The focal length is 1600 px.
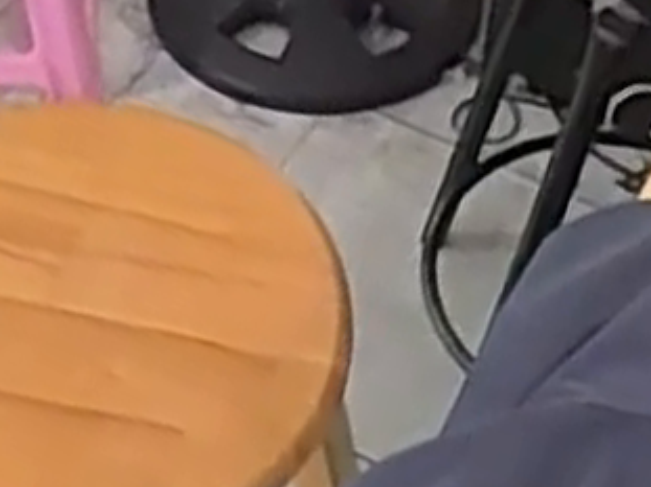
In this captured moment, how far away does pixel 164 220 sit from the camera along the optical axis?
2.726ft

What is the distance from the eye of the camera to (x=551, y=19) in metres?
1.727

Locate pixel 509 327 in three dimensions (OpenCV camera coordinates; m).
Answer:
(0.068, 0.031, 0.594)

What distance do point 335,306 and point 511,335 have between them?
0.221 m

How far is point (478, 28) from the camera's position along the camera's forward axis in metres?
1.788

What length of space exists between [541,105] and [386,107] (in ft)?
0.543

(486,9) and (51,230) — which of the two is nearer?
(51,230)

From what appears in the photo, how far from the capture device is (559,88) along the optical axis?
1.752 meters

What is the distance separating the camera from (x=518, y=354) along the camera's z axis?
0.577 metres

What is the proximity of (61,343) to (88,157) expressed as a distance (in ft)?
0.390

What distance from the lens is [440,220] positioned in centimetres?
162.6

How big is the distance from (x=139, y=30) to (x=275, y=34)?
0.150 m

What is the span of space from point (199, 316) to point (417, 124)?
0.954 m

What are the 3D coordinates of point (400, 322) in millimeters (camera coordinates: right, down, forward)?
(75, 79, 1603)

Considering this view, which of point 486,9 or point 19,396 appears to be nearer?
point 19,396

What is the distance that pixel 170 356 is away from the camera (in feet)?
2.570

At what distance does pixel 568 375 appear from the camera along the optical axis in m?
0.557

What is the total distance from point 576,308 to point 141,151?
1.111 feet

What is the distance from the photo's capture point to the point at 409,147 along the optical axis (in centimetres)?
170.0

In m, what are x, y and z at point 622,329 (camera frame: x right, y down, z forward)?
(0.106, 0.031, 0.577)
